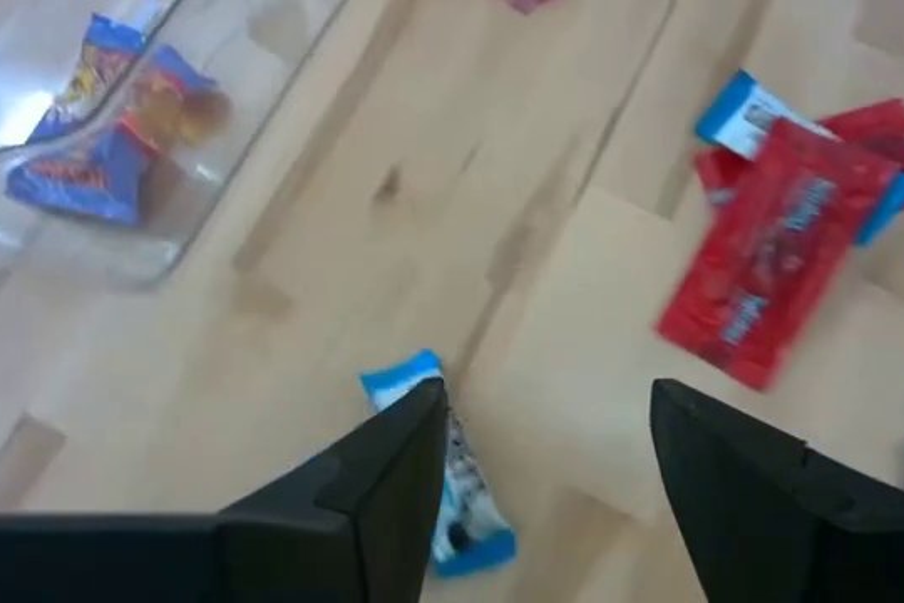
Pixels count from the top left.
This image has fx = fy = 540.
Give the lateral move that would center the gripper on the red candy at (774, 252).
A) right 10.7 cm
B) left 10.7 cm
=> A
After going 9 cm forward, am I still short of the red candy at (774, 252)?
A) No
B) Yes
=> B
